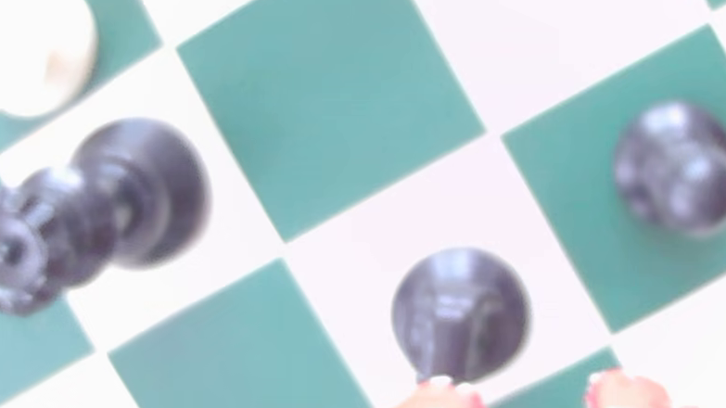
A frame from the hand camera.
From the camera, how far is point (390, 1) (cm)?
Around 16.9 cm.
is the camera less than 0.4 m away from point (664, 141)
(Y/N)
Y.
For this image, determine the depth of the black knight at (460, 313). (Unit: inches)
The camera is 5.6 in from the black knight at (460, 313).
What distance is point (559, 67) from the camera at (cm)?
Looks like 16.7 cm.
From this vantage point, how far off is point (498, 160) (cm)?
It's 17.1 cm away.
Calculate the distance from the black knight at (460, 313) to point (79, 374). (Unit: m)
~0.077 m
